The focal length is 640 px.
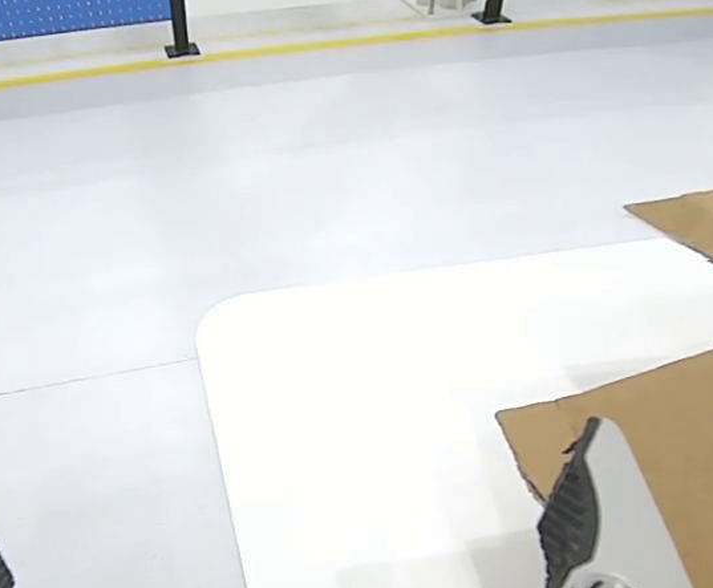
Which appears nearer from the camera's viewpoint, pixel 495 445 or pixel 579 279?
pixel 495 445

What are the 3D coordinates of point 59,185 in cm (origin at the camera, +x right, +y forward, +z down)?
(-91.3, 191.6, -34.5)

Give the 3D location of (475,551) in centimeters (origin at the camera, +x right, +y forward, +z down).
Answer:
(6.6, 34.3, 13.9)

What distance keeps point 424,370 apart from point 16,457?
3.319 feet

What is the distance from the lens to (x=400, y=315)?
19.35 inches

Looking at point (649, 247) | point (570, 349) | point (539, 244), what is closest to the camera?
point (570, 349)

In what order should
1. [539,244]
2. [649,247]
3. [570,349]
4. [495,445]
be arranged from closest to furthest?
[495,445] → [570,349] → [649,247] → [539,244]

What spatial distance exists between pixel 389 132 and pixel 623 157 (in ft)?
2.46

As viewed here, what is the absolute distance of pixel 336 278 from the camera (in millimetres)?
1652

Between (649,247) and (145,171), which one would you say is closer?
(649,247)

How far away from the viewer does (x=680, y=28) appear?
330.1 centimetres

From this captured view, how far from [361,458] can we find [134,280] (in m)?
1.33

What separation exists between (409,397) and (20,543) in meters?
0.91

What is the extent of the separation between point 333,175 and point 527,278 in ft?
5.10

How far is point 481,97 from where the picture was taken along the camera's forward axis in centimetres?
254.6

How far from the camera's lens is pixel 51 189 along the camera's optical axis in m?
1.89

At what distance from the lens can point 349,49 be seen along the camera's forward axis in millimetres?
2846

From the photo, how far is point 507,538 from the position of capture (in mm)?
352

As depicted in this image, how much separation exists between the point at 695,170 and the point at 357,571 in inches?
88.23

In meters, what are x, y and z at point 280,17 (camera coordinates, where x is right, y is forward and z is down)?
(-0.326, 2.855, -1.164)

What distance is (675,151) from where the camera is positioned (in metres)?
2.32

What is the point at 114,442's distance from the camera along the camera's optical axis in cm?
118.1

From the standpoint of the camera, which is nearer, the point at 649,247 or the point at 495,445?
the point at 495,445
